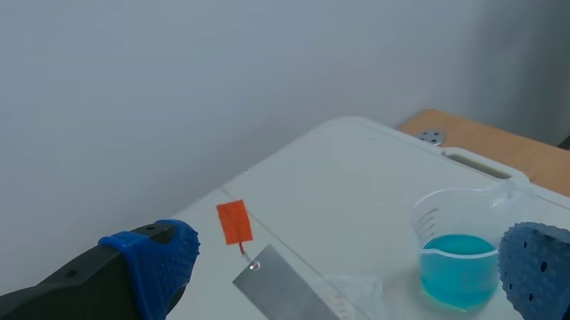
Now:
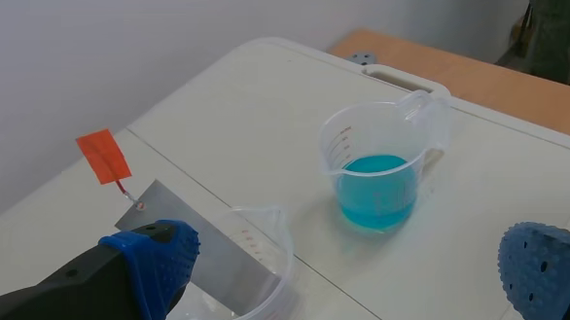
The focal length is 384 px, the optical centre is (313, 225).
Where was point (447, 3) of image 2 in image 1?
[514, 88]
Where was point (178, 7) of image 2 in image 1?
[274, 86]
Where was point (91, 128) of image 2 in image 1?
[186, 184]
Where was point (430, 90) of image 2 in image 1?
[508, 176]
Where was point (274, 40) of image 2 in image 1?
[358, 119]
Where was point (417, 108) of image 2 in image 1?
[504, 196]
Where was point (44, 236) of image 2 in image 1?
hidden
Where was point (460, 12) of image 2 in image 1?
[526, 96]
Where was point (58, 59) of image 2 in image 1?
[172, 126]
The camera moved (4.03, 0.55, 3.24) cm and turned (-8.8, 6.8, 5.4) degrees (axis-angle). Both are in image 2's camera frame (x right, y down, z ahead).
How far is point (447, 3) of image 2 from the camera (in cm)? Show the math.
Match in image 1: (514, 88)
Lens distortion: small
With the camera's turn undone = (514, 88) rotated by (8.8, -6.8, -5.4) degrees = (455, 9)
Disparity in x = 455 - 447 = 8 px, too small to triangulate
Depth ≈ 130.4 cm
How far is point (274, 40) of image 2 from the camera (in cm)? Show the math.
Match in image 1: (358, 119)
Lens distortion: small
With the camera's turn undone = (358, 119) rotated by (8.8, -6.8, -5.4) degrees = (300, 51)
Disparity in x = 300 - 274 = 26 px
Pixels from centre = 300 - 313 = -13 px
Depth = (focal length * move right - pixels from centre * move ahead) / disparity = (384 * 4.03 - (-13) * 3.24) / 26 = (1547.52 - (-42.12)) / 26 = 1589.64 / 26 = 61.1 cm
